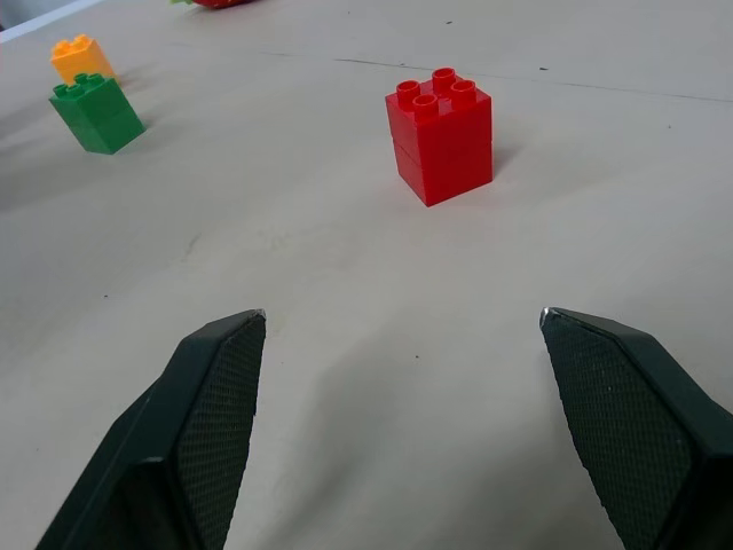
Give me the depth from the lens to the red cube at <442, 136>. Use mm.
Roughly 162 mm.
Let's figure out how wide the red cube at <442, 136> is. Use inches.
My estimate is 1.5 in.
